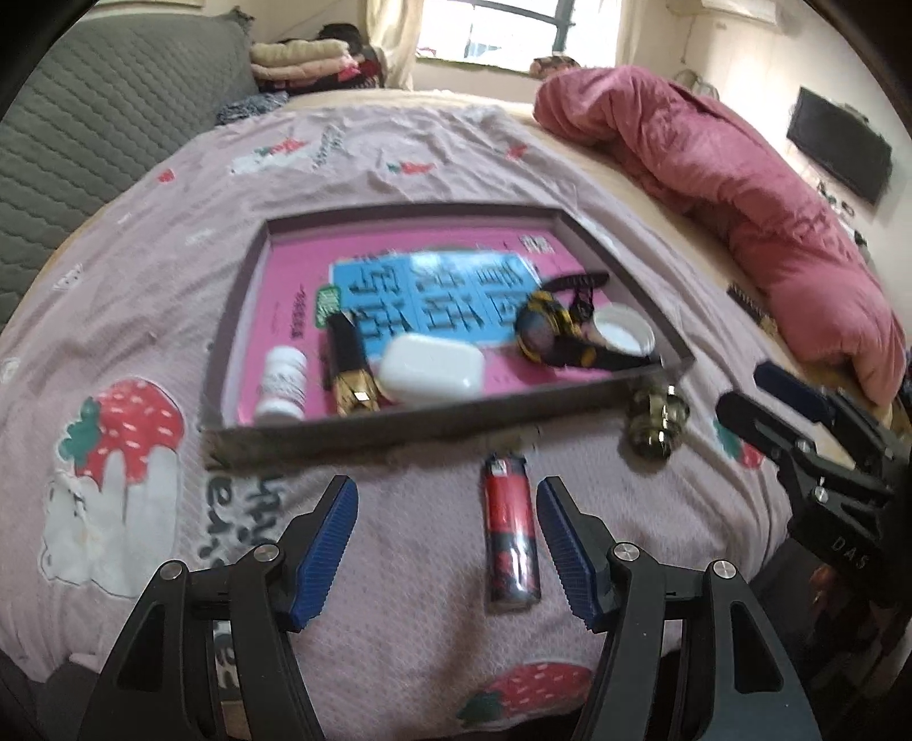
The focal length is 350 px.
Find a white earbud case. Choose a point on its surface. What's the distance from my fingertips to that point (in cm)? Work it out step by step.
Where the fingertips would meet: pixel (449, 482), depth ~ 13.1 cm
White earbud case: pixel (431, 369), depth ~ 18.3 cm
Forward = object depth - fingertip depth = 18.3 - 13.1 = 5.2 cm
Right of the fingertips ~ -1.0 cm
Down from the fingertips ~ -4.6 cm
Straight-line distance = sqrt(forward**2 + right**2 + down**2) = sqrt(5.2**2 + (-1.0)**2 + (-4.6)**2) = 7.0 cm
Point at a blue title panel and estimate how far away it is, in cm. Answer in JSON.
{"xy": [432, 288], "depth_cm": 25.8}
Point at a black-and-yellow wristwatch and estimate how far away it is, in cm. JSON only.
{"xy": [550, 331], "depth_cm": 19.6}
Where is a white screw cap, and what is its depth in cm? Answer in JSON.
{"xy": [623, 334], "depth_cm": 23.9}
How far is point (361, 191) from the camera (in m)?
0.377
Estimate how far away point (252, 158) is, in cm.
44.7
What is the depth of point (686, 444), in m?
0.207
